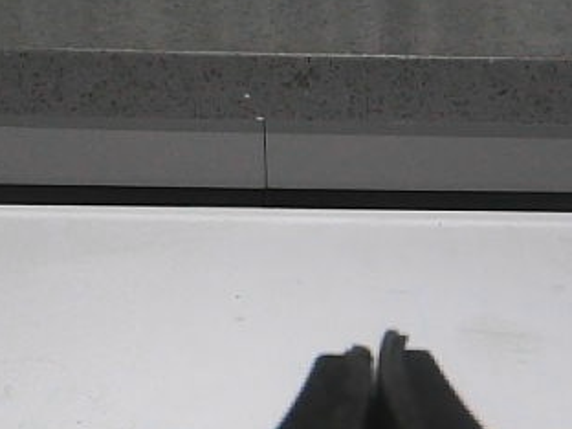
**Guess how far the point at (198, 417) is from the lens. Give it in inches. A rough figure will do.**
Approx. 15 in.

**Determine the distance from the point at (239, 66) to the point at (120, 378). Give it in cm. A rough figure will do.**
Approx. 19 cm.

